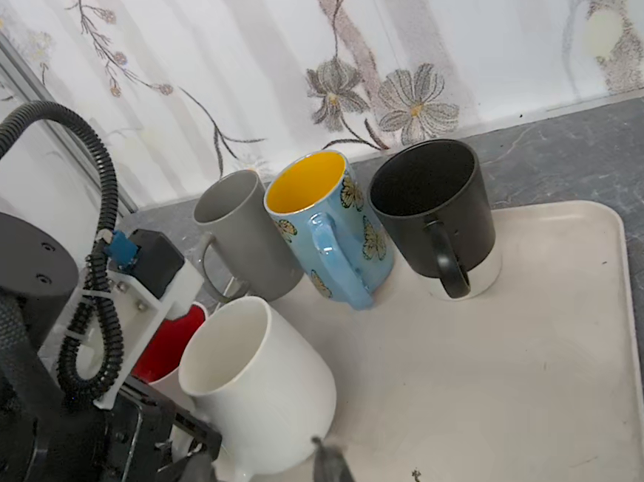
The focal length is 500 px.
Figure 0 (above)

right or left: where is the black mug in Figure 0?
right
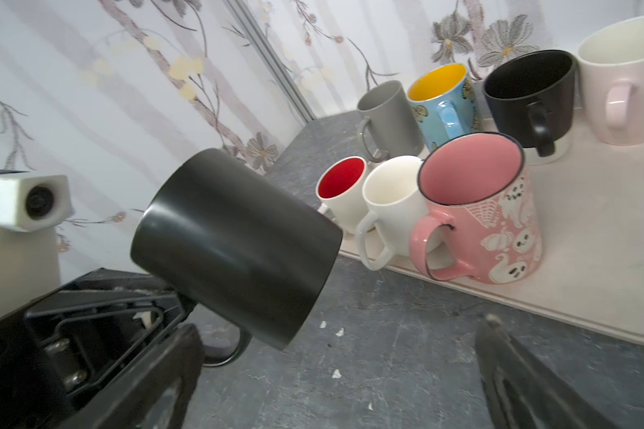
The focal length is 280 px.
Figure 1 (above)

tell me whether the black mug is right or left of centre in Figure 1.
right
